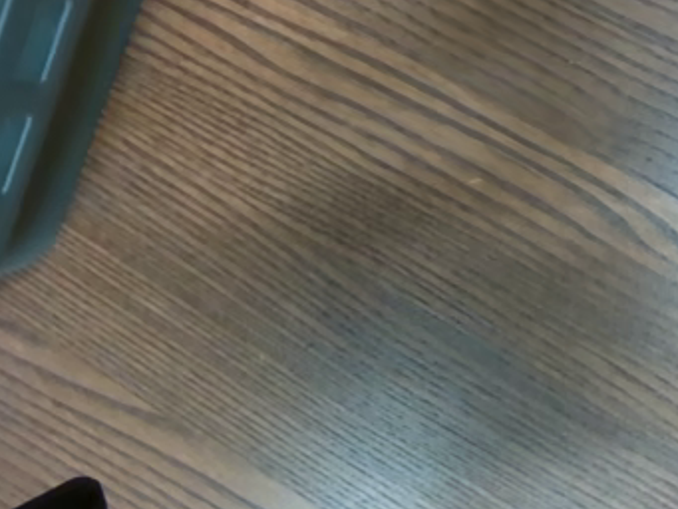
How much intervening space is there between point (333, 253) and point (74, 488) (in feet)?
0.481

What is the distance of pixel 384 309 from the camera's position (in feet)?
0.749

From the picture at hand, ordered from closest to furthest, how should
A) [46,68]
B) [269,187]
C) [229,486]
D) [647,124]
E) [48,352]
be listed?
[647,124] → [46,68] → [269,187] → [229,486] → [48,352]

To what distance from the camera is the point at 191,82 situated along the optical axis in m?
0.243

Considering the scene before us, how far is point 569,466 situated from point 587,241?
0.258 ft

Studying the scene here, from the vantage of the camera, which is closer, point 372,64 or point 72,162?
point 372,64

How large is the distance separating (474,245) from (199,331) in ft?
0.365

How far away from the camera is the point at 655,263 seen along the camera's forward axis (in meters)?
0.194

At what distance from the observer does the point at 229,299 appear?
25.0 cm

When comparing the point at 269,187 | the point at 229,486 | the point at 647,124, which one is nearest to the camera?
the point at 647,124

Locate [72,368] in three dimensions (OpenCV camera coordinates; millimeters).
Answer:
(-107, 47, 280)

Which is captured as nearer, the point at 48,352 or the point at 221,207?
the point at 221,207

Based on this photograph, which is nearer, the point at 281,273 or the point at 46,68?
the point at 46,68

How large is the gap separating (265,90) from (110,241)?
0.087 metres

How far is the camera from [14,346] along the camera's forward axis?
0.289 metres

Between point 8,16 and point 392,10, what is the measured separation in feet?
0.354

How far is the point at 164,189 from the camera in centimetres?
25.3

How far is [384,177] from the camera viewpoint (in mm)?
222

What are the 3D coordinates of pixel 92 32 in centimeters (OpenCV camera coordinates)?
(-7.9, -7.2, 23.0)

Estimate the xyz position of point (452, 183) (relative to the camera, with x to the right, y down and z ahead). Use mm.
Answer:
(38, -23, 214)

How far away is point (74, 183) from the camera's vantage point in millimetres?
264

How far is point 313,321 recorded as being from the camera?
239 millimetres

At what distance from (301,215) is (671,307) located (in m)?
0.129
